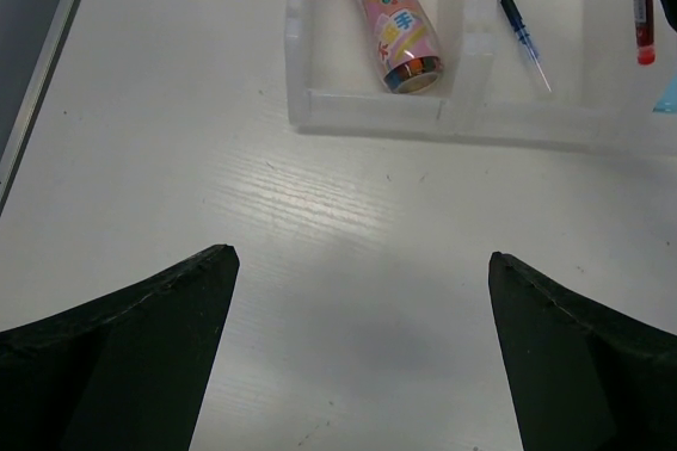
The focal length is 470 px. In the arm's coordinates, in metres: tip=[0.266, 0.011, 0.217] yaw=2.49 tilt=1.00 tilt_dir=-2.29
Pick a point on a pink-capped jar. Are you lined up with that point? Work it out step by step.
Pink-capped jar: pixel (406, 44)
Going straight down, the gripper lands at: (344, 259)
Error right in the image ≈ 0.039 m
Error up in the image ≈ 0.145 m
Image right, in the arm's axes = (cos(yaw), sin(yaw)) = (cos(2.49), sin(2.49)) = (-0.795, 0.606)
Image up, in the arm's axes = (-sin(yaw), cos(yaw)) = (-0.606, -0.795)
Move = error right × image right + error up × image up = 0.039 × (-0.795, 0.606) + 0.145 × (-0.606, -0.795) = (-0.119, -0.092) m
Target = tip + move = (0.266, 0.011) + (-0.119, -0.092) = (0.147, -0.081) m
Length of the move = √((-0.119)² + (-0.092)²) = 0.150 m
Lined up (within 0.02 m)? 0.150 ≥ 0.02, so no
